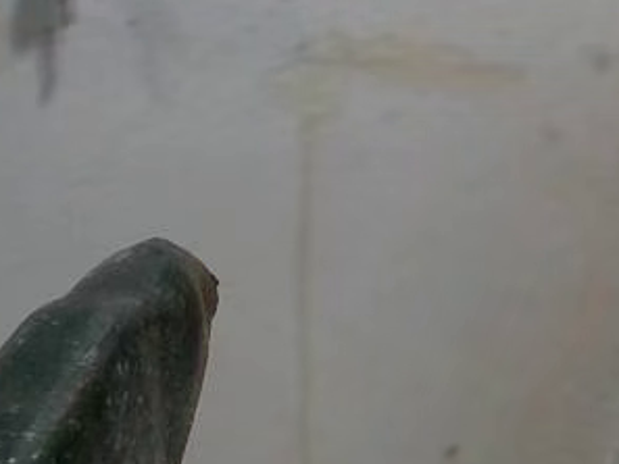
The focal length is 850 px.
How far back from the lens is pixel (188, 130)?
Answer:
24.7 inches
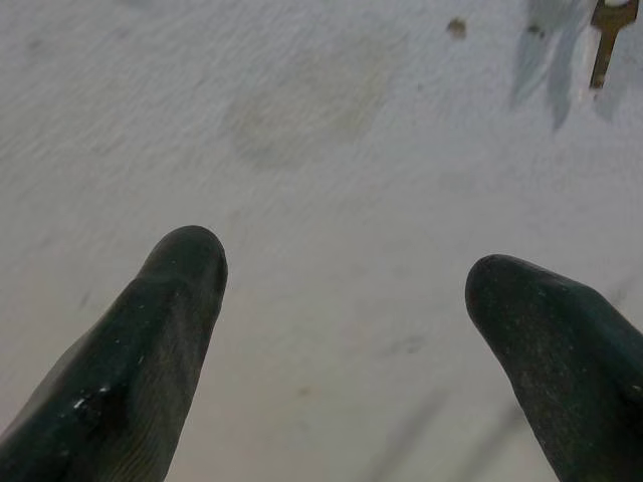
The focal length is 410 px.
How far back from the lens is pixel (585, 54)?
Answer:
6.4 inches
